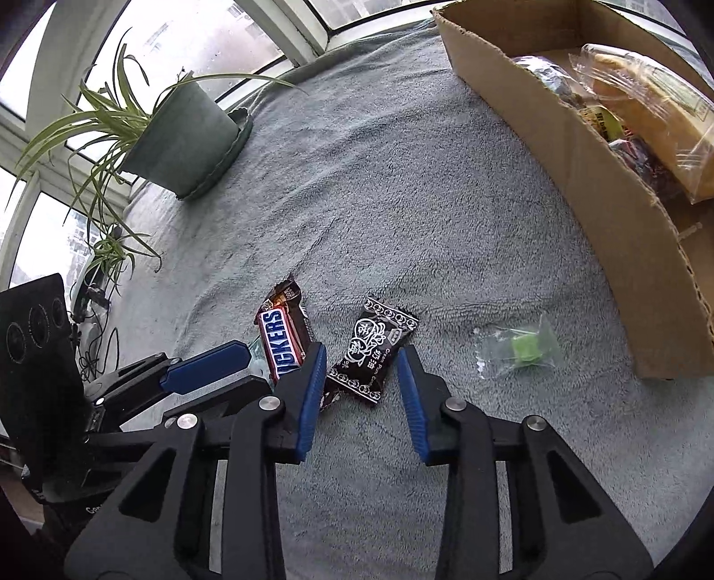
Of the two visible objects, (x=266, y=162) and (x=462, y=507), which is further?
(x=266, y=162)

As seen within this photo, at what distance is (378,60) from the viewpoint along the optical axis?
21.6cm

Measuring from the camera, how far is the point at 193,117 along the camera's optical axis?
0.712 ft

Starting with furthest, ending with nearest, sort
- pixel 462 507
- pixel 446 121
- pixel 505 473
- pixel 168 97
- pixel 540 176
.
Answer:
pixel 168 97 > pixel 446 121 > pixel 540 176 > pixel 505 473 > pixel 462 507

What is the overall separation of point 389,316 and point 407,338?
1.4 centimetres

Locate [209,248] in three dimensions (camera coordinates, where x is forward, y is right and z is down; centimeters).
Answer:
(23.8, -14.5, -3.2)

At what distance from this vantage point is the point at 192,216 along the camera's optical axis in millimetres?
284

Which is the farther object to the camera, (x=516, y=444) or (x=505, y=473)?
(x=505, y=473)

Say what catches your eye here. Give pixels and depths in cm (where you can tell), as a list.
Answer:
- green sweet (518,348): 9.8 cm
- potted spider plant (179,121): 20.4 cm
- cardboard box (594,179)
- black candy packet (373,350): 12.5 cm
- bagged bread loaf (647,103)

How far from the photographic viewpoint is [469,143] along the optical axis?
0.474ft

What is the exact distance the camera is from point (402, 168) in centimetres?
16.1

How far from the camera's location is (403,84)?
0.189 metres

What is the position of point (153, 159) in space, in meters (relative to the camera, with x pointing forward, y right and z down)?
(0.212, -0.220, -0.131)

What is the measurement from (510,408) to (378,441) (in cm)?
6.5

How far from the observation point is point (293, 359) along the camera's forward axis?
13.5 cm

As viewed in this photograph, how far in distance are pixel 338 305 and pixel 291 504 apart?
0.131 m

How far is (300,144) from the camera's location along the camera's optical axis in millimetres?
219

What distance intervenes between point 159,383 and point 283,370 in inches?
3.27
